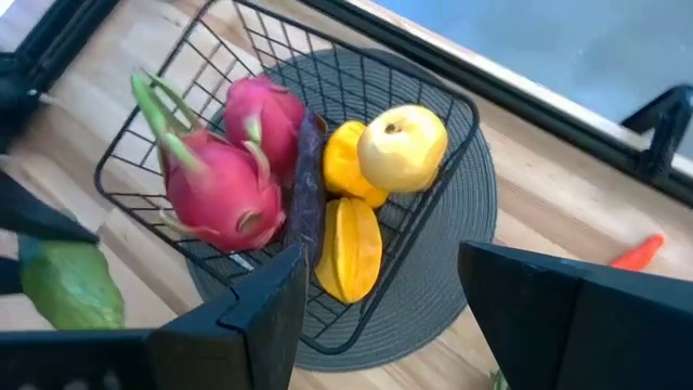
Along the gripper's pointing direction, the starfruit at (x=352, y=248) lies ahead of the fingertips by 19.7 cm.
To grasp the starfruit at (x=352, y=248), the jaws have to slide left.
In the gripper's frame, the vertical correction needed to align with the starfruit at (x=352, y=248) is 10.7 cm down.
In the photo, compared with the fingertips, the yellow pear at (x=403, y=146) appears higher.
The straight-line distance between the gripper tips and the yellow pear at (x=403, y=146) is 17.5 cm.
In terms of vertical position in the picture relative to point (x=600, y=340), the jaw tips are further up.
